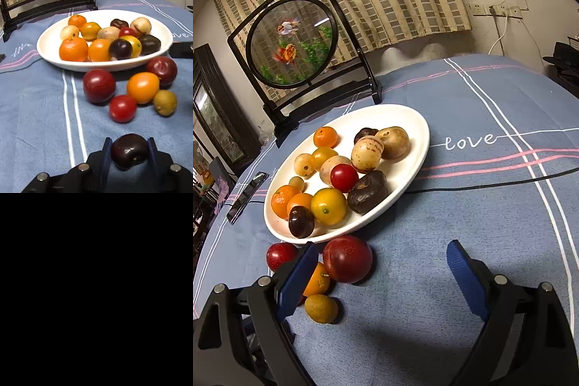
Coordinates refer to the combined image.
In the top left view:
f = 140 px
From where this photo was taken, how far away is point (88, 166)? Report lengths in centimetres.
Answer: ~7.9 centimetres.
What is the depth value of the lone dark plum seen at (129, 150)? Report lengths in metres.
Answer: ~0.097 metres.
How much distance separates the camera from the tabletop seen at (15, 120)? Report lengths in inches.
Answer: ~6.3 inches.
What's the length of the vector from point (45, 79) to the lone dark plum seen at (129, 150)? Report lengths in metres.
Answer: ~0.163 metres.
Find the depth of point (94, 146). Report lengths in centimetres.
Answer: ~13.0 centimetres.
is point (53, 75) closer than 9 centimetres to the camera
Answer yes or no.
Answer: No.
